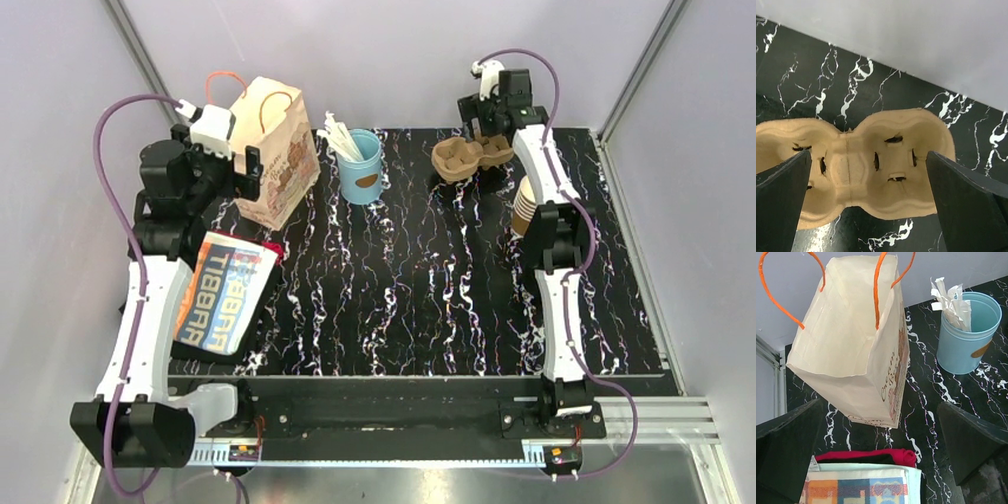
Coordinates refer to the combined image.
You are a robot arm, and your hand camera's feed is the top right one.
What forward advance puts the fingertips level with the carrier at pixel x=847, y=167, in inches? ~0.7 inches
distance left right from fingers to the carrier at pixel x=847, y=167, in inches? 0.8 inches to the left
